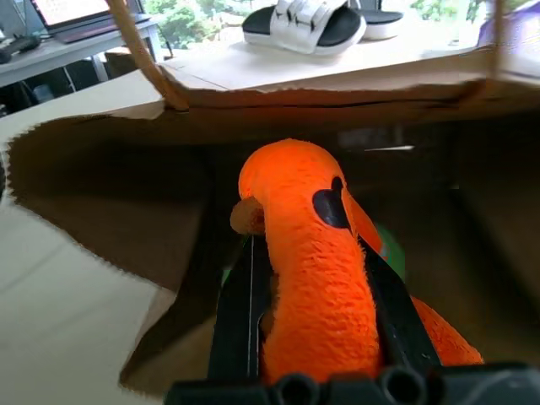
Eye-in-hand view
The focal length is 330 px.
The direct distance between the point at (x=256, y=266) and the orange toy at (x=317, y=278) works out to 0.017 metres.
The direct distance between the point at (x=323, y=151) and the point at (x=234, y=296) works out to 0.041 metres.
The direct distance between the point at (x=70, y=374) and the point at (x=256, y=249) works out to 0.160 metres.
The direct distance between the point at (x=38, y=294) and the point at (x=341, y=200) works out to 0.231 metres.
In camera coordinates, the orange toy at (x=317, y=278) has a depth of 0.059 metres.
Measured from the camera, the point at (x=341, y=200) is 0.072 metres away.
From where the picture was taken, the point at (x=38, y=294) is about 0.219 metres away.
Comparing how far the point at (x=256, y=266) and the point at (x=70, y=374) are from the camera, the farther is the point at (x=70, y=374).
